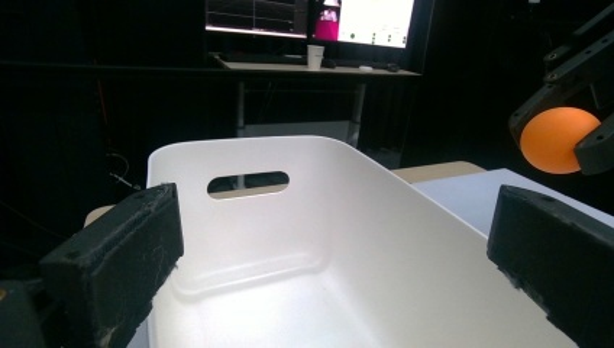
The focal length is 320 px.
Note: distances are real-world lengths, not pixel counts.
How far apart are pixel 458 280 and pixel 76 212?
1.462 m

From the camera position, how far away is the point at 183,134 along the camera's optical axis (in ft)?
4.842

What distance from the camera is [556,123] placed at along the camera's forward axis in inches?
7.31

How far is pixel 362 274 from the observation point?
31.2 cm

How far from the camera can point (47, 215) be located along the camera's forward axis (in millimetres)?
1209

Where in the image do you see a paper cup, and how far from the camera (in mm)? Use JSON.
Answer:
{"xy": [313, 55], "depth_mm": 1580}

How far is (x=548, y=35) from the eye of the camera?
4.946ft

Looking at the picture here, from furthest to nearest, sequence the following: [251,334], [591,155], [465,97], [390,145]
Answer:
[390,145]
[465,97]
[251,334]
[591,155]

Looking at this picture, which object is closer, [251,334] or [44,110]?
[251,334]

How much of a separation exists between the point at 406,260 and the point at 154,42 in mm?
1372

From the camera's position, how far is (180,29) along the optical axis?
128.4 centimetres

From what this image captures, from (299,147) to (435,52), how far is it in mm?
2023

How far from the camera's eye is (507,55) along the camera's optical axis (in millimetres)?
1678

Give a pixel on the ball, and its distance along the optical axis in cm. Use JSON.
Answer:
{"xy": [553, 137], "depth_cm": 18.4}

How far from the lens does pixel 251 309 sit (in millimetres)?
314

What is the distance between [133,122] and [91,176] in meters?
0.332

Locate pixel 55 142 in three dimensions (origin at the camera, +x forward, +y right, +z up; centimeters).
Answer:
(113.2, -91.3, 11.4)

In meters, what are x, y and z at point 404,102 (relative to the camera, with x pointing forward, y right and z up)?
(2.275, 0.706, 0.522)

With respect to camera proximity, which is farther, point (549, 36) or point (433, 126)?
point (433, 126)
